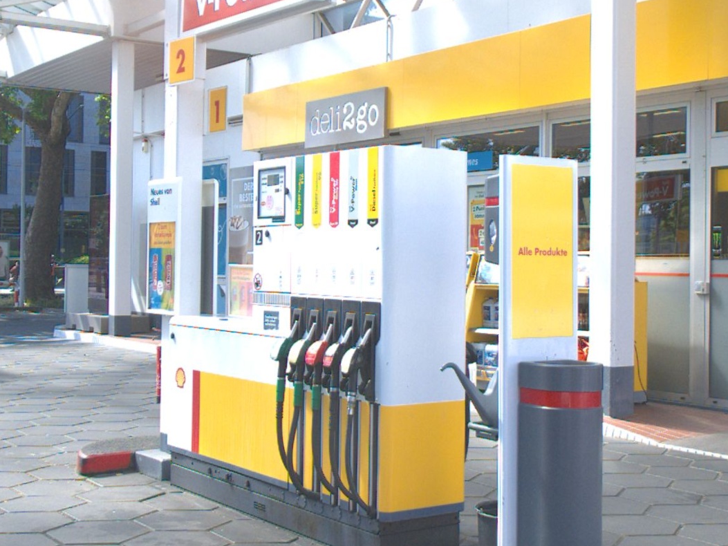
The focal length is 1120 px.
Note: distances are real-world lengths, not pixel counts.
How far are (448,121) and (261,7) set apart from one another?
21.1 feet

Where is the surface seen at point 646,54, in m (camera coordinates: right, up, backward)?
(2.64, 1.95, -10.47)

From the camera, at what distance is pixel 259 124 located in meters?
16.2

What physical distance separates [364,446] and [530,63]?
714 centimetres

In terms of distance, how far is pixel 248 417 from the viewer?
6381mm

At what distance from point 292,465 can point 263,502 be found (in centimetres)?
72

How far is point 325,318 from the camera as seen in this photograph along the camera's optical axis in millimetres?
5672

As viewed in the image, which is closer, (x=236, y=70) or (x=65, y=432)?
(x=65, y=432)

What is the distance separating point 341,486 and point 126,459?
247 cm

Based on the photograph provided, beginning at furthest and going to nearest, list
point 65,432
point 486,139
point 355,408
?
point 486,139, point 65,432, point 355,408

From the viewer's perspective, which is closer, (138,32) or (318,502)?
(318,502)

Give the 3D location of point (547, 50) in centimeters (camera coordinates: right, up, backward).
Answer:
(189, 219, -1149)

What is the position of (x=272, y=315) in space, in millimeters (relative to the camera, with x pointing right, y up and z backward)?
(-506, -225, -6191)

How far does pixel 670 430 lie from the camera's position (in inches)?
378

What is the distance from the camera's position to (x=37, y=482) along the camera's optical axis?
24.6 ft

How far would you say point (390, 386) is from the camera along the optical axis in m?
5.34

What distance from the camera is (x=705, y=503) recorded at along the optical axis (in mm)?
7157

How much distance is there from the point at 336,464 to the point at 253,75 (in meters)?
11.7

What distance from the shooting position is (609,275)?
9976mm

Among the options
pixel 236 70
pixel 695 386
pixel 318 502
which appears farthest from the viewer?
pixel 236 70

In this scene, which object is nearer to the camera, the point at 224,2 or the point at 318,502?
the point at 318,502

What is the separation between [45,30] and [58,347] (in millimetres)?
4992

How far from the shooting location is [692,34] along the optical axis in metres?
10.0
